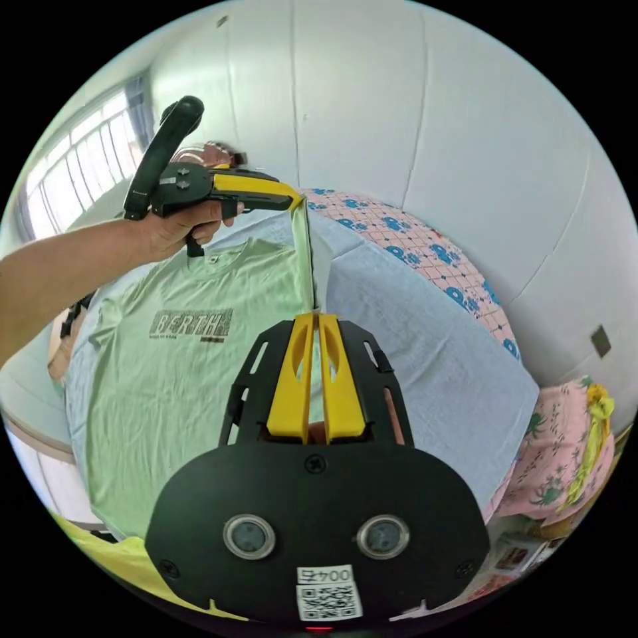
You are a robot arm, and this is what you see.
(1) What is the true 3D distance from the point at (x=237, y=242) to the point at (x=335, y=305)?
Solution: 355 mm
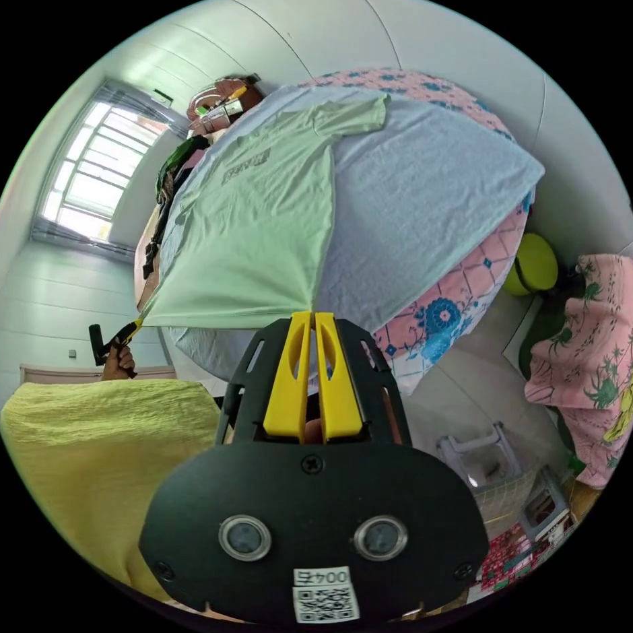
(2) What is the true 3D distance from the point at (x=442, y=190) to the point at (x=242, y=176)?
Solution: 551 mm
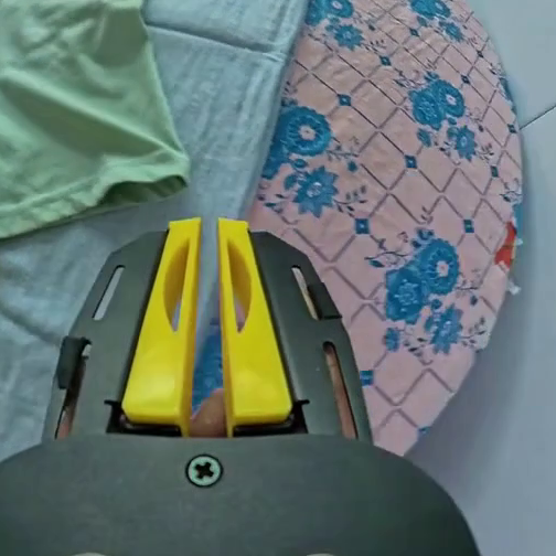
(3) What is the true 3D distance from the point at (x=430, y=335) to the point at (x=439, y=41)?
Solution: 362 mm
